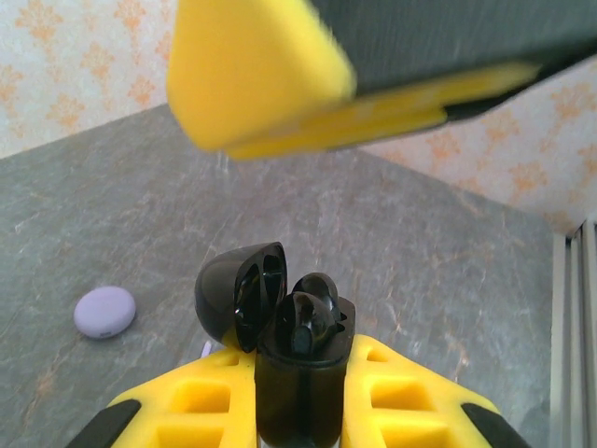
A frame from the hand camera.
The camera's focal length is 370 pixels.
The lilac puck at column 104, row 312 and the lid at column 241, row 285 differ in depth, and the closer of them is the lid.
Side to side, the width of the lilac puck at column 104, row 312 is about 5 centimetres.
